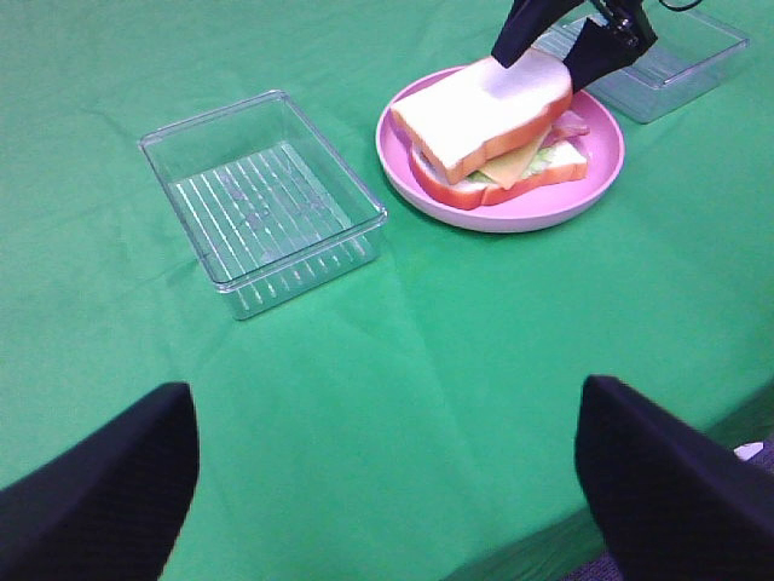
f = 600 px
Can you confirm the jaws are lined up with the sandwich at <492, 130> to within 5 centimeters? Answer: Nope
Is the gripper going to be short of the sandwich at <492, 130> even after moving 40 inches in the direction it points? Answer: Nope
